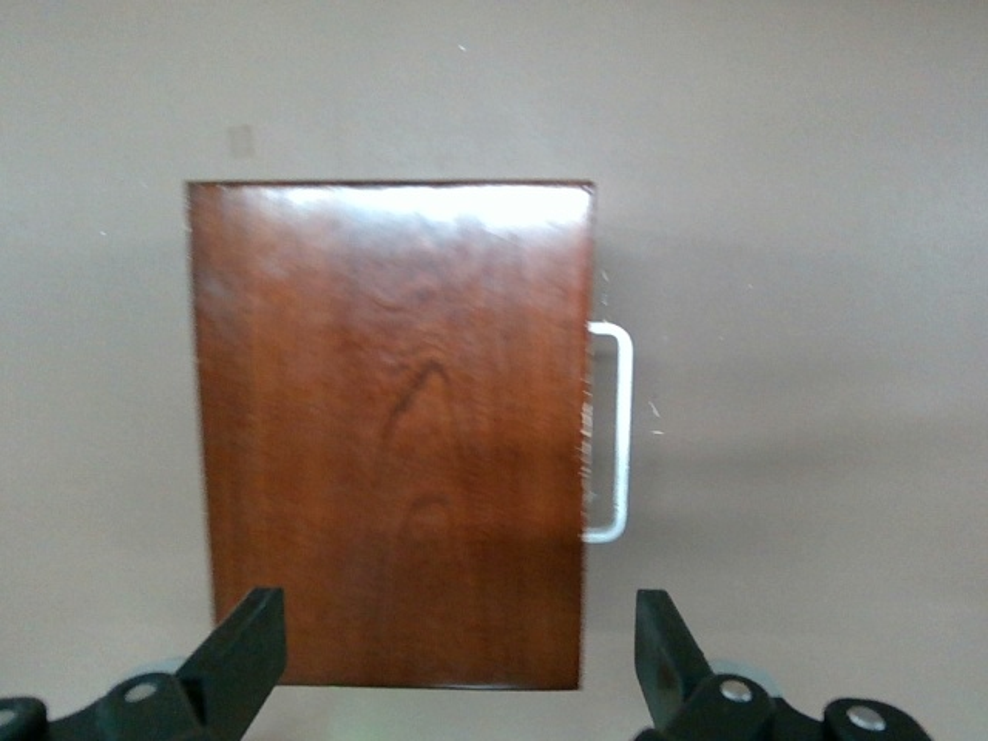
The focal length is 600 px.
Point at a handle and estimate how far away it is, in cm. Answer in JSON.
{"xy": [624, 433], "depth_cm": 59.6}
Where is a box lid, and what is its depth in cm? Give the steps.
Position in the image: (394, 433)
Endpoints: (409, 182), (409, 686)
Size in pixels = 686 - 182 = 504 px
Physical size ≈ 33.9 cm
Distance = focal length × physical size / size in pixels = 600 × 33.9 / 504 = 40.4 cm
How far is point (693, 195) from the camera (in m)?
0.564
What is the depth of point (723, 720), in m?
0.096
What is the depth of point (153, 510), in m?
0.625
